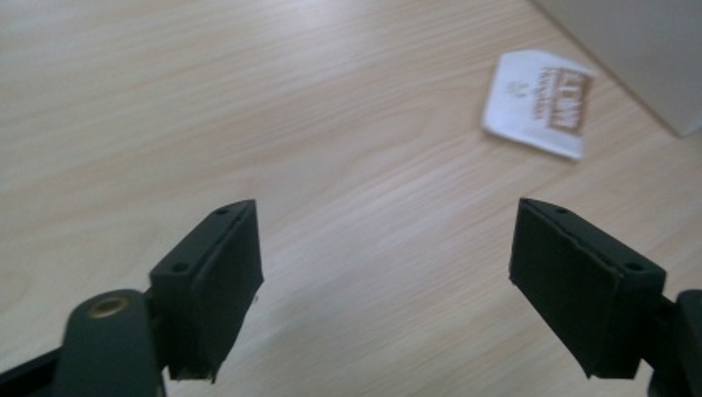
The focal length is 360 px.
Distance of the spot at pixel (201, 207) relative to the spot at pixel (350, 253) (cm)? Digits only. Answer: 6.7
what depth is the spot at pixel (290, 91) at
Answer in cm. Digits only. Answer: 18.4
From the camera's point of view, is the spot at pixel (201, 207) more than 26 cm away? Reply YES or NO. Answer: NO
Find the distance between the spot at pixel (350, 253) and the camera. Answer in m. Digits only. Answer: 0.149
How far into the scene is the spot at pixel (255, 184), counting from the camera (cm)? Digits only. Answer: 16.1
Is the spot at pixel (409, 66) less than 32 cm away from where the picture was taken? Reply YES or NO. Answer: YES
